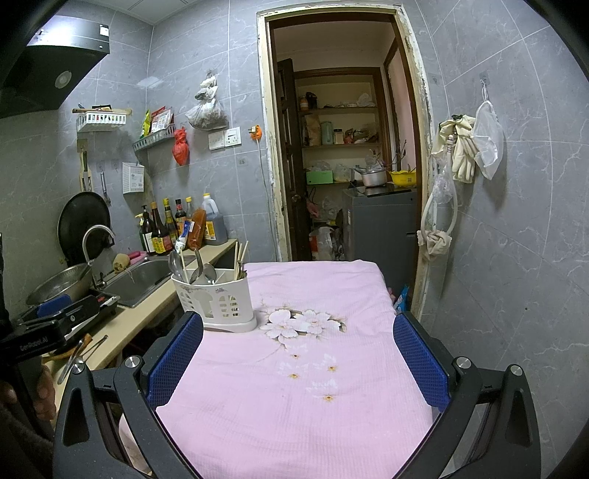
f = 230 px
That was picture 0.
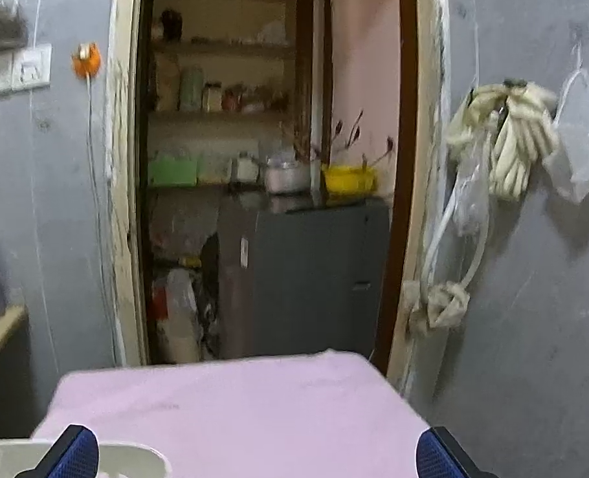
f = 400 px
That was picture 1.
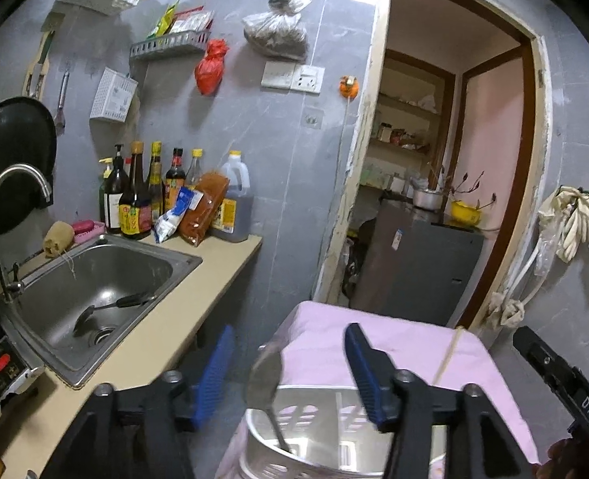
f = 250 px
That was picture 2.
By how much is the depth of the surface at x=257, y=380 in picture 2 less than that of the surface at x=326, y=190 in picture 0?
209.4 cm
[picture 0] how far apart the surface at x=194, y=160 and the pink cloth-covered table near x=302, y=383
Approximately 111.0 cm
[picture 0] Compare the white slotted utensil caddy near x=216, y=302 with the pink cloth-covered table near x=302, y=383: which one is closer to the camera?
The pink cloth-covered table
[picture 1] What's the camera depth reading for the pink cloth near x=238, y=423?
Approximately 42.0 cm
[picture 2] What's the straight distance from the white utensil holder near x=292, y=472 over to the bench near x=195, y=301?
Approximately 35.7 cm
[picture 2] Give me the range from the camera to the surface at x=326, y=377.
Approximately 31.1 cm
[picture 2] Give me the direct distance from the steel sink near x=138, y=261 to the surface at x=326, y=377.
Approximately 52.9 cm
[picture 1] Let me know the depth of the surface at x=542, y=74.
Approximately 70.4 cm
